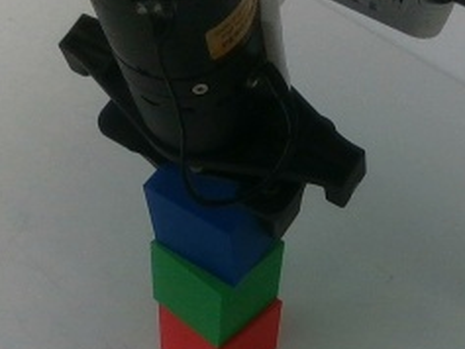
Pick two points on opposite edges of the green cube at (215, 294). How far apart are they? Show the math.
Actual size ≈ 6.7 cm
Opposite edges: (154, 294), (277, 294)
Apparent size = 277 - 154 = 123 px
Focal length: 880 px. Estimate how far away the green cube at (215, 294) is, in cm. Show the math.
Distance = focal length * actual size / apparent size = 880 * 6.7 / 123 = 47.9 cm
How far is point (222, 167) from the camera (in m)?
0.36
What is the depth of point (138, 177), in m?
0.62
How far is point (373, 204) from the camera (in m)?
0.63
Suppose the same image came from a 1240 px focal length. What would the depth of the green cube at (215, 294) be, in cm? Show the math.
Distance = focal length * actual size / apparent size = 1240 * 6.7 / 123 = 67.5 cm
